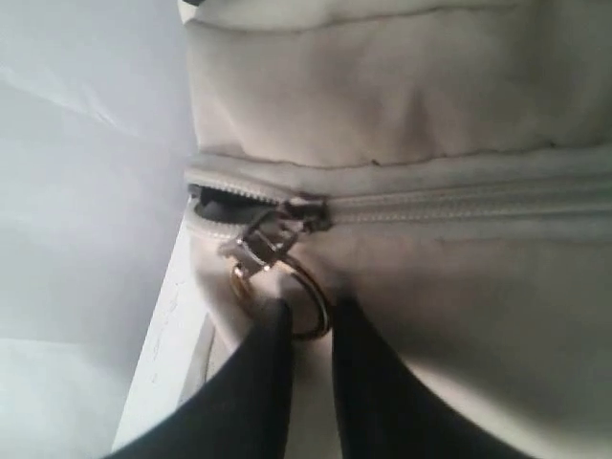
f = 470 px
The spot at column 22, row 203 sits 46.9 cm from the camera.
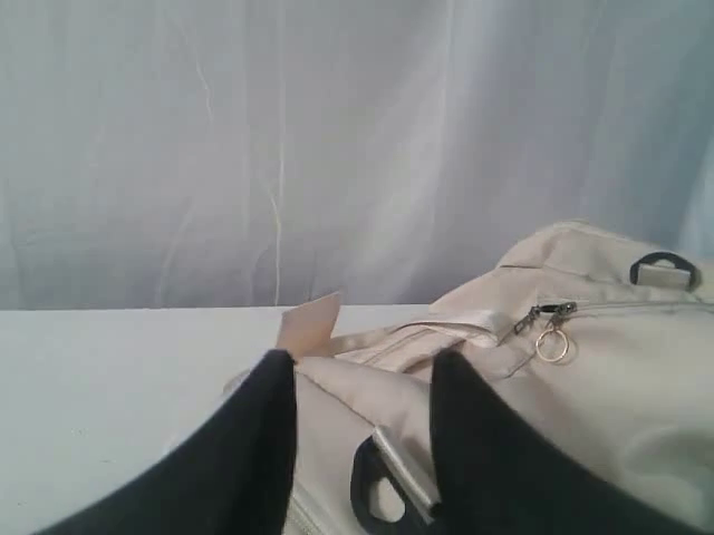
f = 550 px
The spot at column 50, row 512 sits 37.3 cm from the camera.
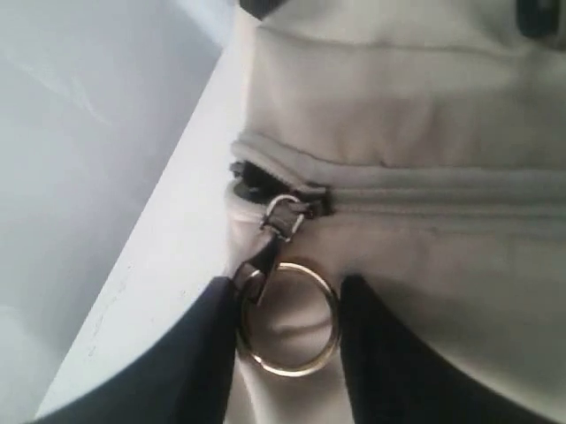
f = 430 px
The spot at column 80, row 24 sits 53.8 cm from the camera.
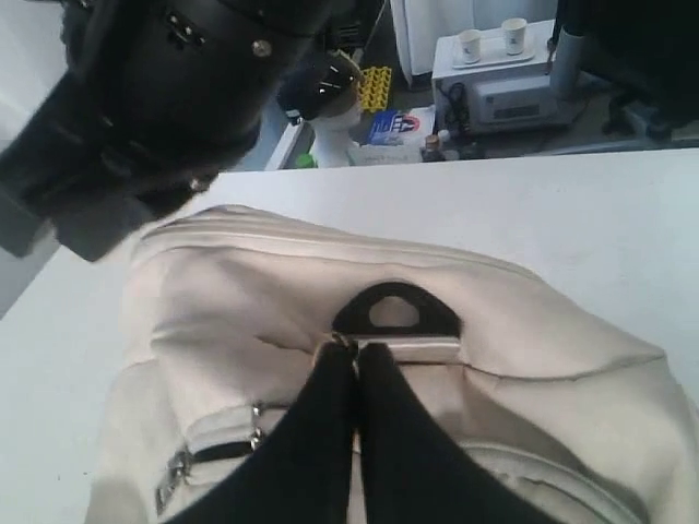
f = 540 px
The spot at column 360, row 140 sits 187.3 cm from the camera.
